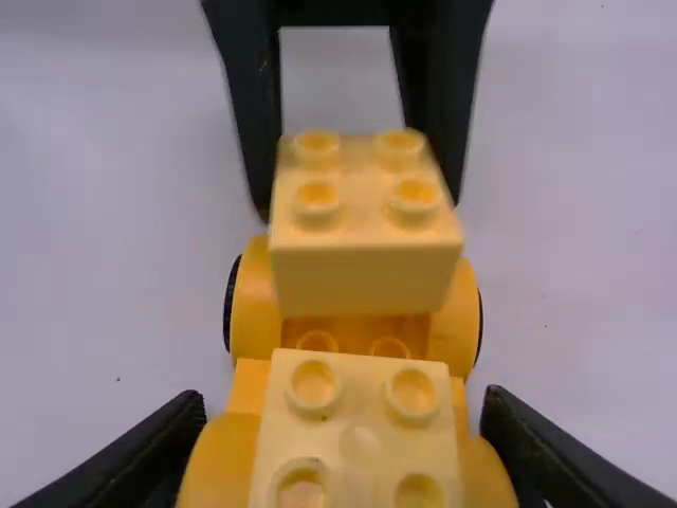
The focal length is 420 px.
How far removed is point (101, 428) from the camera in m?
0.10

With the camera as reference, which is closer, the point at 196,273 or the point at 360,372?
the point at 360,372

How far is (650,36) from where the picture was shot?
0.29 meters

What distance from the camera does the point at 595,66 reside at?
254 mm

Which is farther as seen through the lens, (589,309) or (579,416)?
(589,309)

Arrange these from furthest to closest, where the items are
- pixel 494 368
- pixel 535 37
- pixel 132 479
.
pixel 535 37 → pixel 494 368 → pixel 132 479

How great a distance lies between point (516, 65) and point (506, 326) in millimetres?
190

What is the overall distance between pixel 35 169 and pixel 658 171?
26.3cm

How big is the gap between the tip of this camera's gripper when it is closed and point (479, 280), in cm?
6.9

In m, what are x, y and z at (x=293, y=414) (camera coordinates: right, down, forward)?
(-0.007, 0.024, 0.064)

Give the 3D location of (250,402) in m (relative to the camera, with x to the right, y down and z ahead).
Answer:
(-0.017, 0.027, 0.079)

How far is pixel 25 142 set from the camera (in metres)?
0.17

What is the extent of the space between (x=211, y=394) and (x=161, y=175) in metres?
0.09

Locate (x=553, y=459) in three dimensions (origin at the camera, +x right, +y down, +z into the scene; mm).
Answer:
(33, 31, 63)

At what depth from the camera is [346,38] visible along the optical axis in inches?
9.91

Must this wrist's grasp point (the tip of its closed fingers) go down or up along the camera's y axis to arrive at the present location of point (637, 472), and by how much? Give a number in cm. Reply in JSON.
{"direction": "down", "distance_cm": 1.8}

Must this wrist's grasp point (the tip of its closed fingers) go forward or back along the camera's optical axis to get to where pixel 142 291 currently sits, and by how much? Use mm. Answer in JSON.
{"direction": "forward", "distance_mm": 31}

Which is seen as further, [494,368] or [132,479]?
[494,368]

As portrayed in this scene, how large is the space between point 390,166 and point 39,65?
0.22 m

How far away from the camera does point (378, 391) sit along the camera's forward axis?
0.07m

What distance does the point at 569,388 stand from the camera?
0.12 metres

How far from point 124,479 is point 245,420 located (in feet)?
0.07

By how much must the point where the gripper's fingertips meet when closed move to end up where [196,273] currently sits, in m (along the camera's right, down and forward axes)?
(-0.046, -0.030, 0.037)

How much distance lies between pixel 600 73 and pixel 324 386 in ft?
0.90

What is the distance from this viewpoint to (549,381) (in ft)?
0.38

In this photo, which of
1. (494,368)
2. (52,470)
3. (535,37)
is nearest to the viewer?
(52,470)

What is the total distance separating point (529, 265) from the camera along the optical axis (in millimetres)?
145
